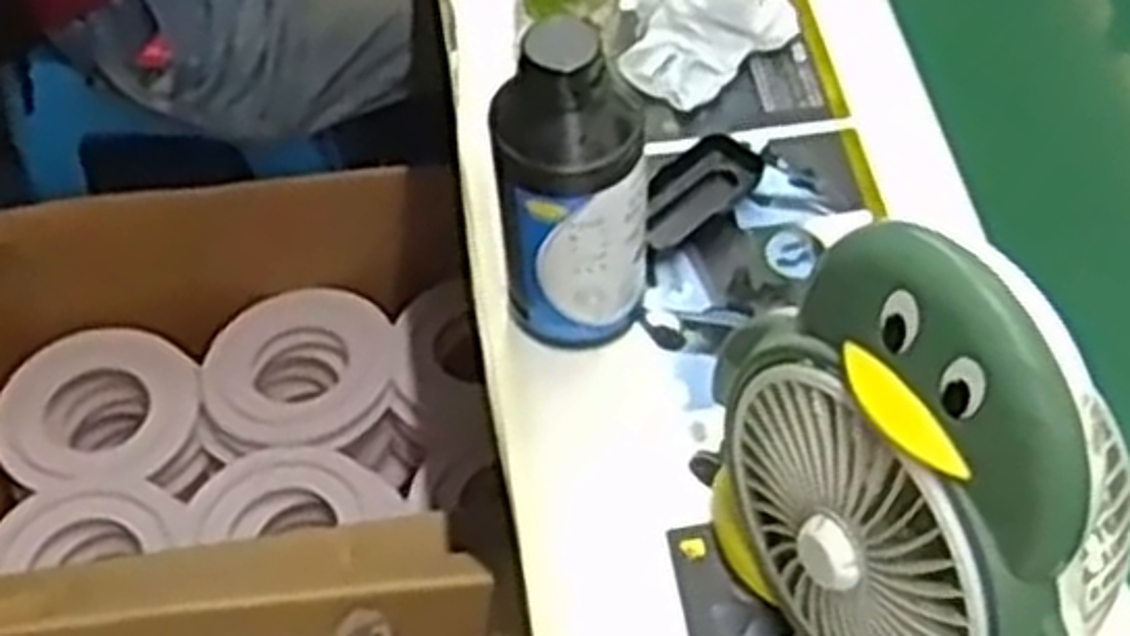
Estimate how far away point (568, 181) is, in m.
0.835
